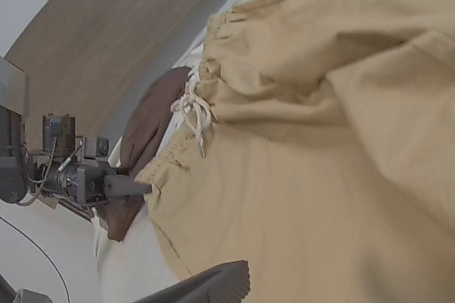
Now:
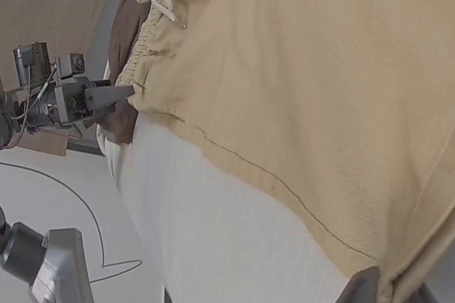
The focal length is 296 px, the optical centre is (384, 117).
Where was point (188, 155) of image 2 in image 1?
hidden
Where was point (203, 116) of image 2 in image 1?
hidden
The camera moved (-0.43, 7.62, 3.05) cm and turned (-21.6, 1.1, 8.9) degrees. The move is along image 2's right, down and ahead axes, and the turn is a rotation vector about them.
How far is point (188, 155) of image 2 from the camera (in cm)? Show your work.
Match in image 1: hidden, so can't triangulate
Estimated depth ≈ 23.3 cm
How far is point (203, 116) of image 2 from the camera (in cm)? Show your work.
Match in image 1: hidden, so can't triangulate
Estimated depth ≈ 20.8 cm
